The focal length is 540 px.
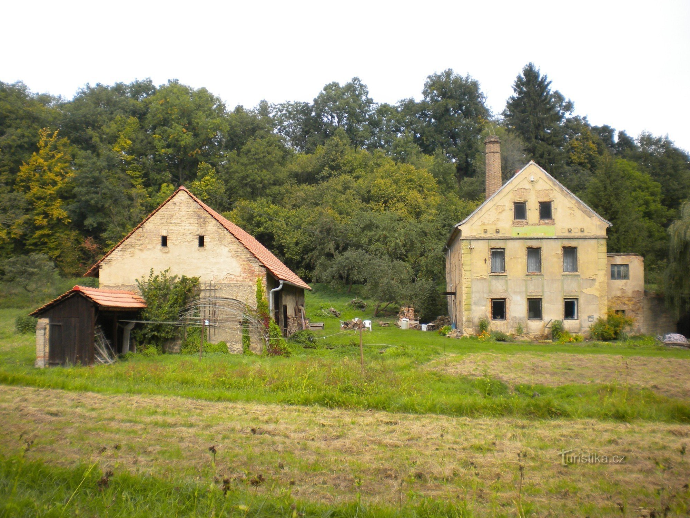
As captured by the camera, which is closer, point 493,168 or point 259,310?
point 259,310

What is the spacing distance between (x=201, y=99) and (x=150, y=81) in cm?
818

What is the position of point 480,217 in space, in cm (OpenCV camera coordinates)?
(765, -234, 3038)

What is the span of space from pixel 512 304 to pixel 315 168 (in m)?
35.8

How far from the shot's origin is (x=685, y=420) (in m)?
11.2

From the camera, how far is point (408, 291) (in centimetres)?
3588

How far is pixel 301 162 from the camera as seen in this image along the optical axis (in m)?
61.0

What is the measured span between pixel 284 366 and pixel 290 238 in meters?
34.8

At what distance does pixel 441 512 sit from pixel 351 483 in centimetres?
135

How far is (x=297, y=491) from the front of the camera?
245 inches

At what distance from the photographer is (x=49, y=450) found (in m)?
7.20

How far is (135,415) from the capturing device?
33.9 ft

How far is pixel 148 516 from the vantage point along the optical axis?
543 cm

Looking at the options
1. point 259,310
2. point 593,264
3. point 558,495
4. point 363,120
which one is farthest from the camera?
point 363,120

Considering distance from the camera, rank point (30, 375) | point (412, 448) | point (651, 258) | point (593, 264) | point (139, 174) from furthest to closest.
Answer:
1. point (139, 174)
2. point (651, 258)
3. point (593, 264)
4. point (30, 375)
5. point (412, 448)

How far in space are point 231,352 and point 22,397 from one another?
10.5 metres

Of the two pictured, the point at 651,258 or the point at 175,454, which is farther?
the point at 651,258

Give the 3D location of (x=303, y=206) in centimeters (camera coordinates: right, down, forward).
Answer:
(-405, -514, 5297)

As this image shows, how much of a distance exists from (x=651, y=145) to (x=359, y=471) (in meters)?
63.2

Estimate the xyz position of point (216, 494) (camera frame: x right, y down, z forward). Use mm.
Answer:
(-1389, 2538, 5809)

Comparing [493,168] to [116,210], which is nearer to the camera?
[493,168]

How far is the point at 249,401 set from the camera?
1296 cm

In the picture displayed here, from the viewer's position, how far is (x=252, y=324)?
2184 centimetres
